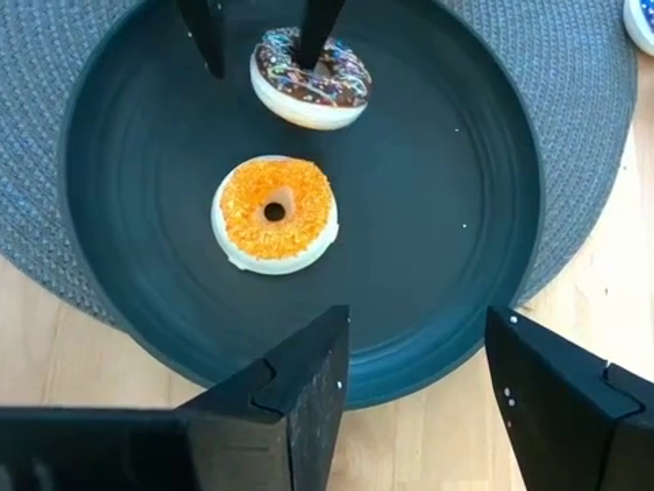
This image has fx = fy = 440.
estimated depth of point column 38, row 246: 18.8 cm
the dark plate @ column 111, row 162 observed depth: 18.1 cm
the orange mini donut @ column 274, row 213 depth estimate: 17.4 cm
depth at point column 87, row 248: 16.6 cm
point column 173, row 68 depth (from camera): 19.6 cm
